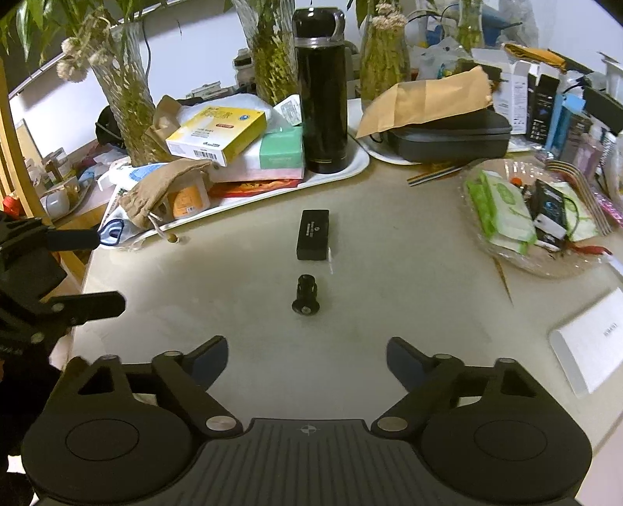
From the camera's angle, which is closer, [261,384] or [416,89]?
[261,384]

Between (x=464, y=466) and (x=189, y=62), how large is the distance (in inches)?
42.27

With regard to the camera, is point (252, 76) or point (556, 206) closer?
point (556, 206)

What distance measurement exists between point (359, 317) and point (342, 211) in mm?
151

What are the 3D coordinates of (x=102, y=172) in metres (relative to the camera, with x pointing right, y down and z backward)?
(-0.537, -0.254, -0.586)

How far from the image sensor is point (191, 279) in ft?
1.04

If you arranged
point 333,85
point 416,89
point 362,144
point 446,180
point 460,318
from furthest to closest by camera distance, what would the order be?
point 362,144 > point 446,180 > point 416,89 > point 333,85 > point 460,318

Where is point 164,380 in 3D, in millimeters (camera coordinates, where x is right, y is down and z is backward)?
(-40, 30, -69)

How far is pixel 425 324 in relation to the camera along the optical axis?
0.25m

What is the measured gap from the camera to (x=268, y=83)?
41.4cm

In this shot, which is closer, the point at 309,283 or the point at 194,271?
the point at 309,283

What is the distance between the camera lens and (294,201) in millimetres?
382

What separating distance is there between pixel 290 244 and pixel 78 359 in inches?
9.93

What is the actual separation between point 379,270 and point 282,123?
266 millimetres

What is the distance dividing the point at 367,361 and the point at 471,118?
371mm

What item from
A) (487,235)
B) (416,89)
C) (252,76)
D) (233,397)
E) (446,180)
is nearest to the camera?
(233,397)

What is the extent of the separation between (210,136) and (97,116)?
32.49 inches

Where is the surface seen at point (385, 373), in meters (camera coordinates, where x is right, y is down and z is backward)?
(0.064, 0.087, -0.229)

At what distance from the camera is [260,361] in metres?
0.25

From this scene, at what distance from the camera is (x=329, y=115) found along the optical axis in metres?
0.35

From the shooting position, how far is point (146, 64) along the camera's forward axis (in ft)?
2.25

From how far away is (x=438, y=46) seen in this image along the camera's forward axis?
465mm

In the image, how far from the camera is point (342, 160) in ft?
1.32
